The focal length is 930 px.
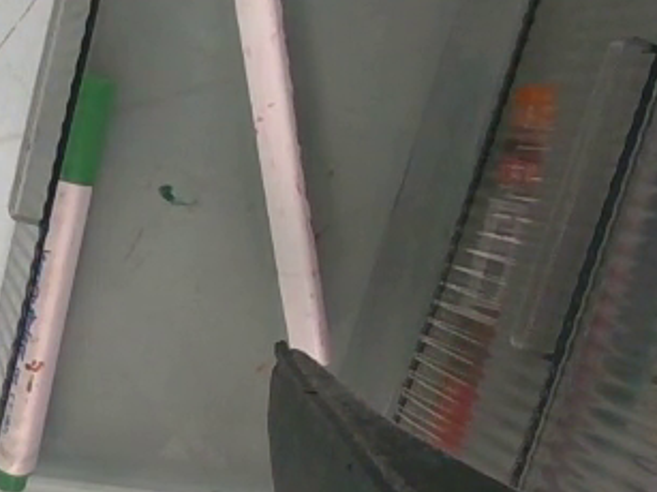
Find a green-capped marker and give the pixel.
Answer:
(52, 281)

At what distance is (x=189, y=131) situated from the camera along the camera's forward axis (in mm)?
279

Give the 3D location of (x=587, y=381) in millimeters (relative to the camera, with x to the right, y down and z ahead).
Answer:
(50, 27, 199)

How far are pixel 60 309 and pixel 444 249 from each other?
110mm

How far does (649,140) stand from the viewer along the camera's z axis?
20.4cm

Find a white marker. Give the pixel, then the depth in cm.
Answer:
[277, 163], 27.6 cm

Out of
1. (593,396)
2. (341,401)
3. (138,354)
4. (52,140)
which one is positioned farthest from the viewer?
(138,354)

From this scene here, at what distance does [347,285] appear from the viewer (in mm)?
308

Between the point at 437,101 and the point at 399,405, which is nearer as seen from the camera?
the point at 399,405

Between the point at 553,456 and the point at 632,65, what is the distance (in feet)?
0.271

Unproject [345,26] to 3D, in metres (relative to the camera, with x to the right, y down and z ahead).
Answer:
(0.004, -0.068, 0.295)

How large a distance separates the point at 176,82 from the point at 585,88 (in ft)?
0.373

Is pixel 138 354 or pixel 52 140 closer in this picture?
pixel 52 140

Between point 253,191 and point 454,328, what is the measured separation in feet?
0.256

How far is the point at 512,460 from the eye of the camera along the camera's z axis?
0.211 meters

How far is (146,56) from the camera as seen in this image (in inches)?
10.63

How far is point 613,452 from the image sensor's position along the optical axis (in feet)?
0.620

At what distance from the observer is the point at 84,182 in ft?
0.843

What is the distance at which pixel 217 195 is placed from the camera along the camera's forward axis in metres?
0.286
